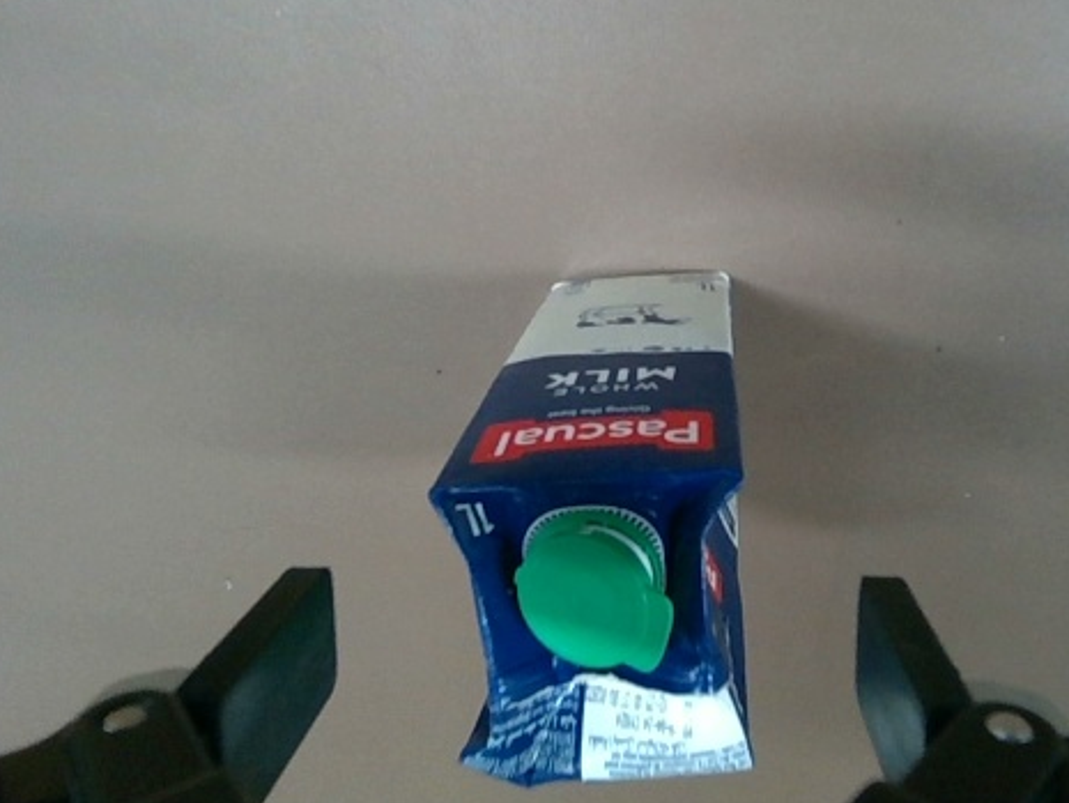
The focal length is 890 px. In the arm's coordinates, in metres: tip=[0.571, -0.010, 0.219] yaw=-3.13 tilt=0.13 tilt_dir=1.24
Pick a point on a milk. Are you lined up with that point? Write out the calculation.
Milk: pixel (598, 523)
Spot straight below the gripper: (604, 584)
Error right in the picture ~ -0.002 m
Error up in the picture ~ 0.010 m
Picture right, in the arm's axes = (cos(yaw), sin(yaw)) = (cos(-3.13), sin(-3.13)) = (-1.000, -0.012)
Picture up, in the arm's axes = (-sin(yaw), cos(yaw)) = (0.012, -1.000)
Move = error right * picture right + error up * picture up = -0.002 * (-1.000, -0.012) + 0.010 * (0.012, -1.000) = (0.002, -0.010) m
New position = tip + move = (0.571, -0.010) + (0.002, -0.010) = (0.573, -0.020) m
Length of the move = sqrt(0.002**2 + (-0.010)**2) = 0.010 m
Lined up (within 0.02 m)? 0.010 < 0.02, so yes
